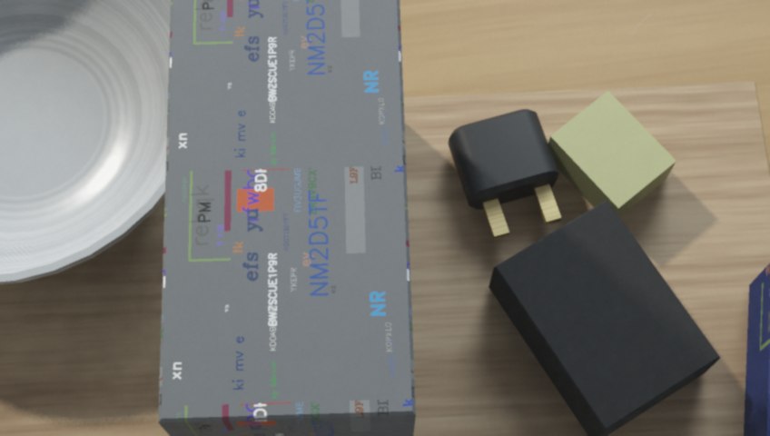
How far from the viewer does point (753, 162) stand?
0.538 m

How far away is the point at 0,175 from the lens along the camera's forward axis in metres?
0.531

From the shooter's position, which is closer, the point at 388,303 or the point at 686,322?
the point at 388,303

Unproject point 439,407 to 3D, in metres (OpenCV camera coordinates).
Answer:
(0.021, 0.074, 0.503)

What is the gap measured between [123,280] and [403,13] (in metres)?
0.167

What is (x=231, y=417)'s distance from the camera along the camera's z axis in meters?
0.295

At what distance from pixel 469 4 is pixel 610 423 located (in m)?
0.198

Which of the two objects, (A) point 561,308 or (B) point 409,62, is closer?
(A) point 561,308

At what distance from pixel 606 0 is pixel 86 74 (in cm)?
22.7

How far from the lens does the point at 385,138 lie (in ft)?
1.044

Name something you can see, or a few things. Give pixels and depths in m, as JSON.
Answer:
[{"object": "block", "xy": [609, 155], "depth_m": 0.517}, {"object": "charger", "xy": [505, 165], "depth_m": 0.516}]

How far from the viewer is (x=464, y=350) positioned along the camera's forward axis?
1.675ft

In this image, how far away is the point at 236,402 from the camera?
29.6cm

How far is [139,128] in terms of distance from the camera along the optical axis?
0.535 m

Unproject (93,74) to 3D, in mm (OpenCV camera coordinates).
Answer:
(-124, -61, 547)

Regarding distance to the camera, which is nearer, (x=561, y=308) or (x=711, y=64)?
(x=561, y=308)

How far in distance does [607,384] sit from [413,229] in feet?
0.342

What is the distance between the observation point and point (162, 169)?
51.3cm
